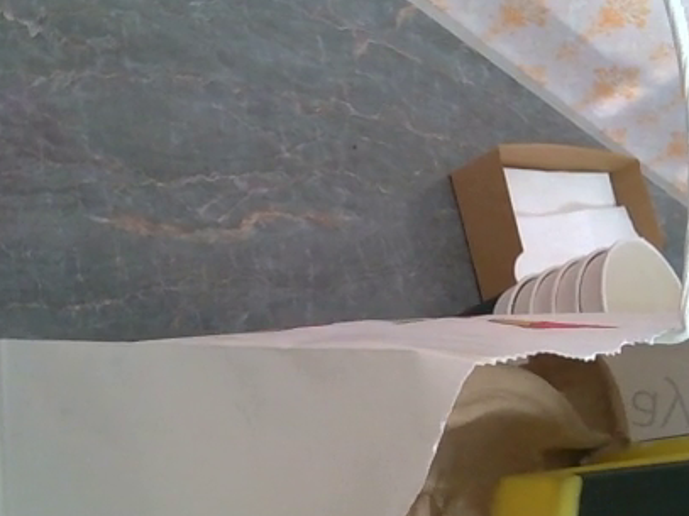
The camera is 36.8 cm above the countertop.
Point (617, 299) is 17.7 cm above the countertop.
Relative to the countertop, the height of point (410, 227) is 0.0 cm.
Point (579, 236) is 3.1 cm above the countertop.
